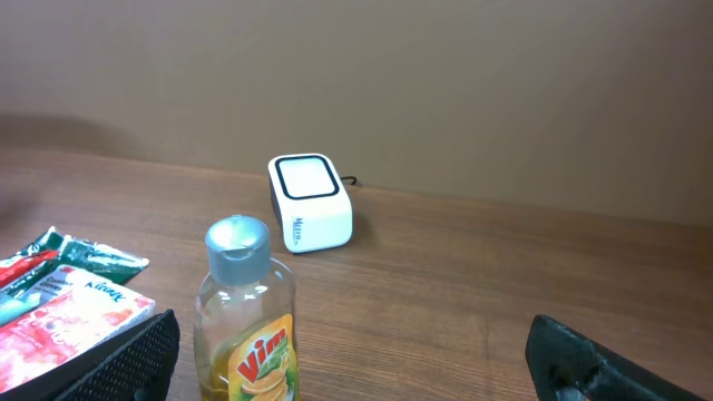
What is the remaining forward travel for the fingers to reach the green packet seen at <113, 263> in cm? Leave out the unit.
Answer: 26.4
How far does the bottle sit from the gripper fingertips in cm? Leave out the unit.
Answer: 11.4
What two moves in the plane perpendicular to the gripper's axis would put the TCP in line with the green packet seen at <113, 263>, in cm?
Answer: 27.2 to the left, 16.2 down
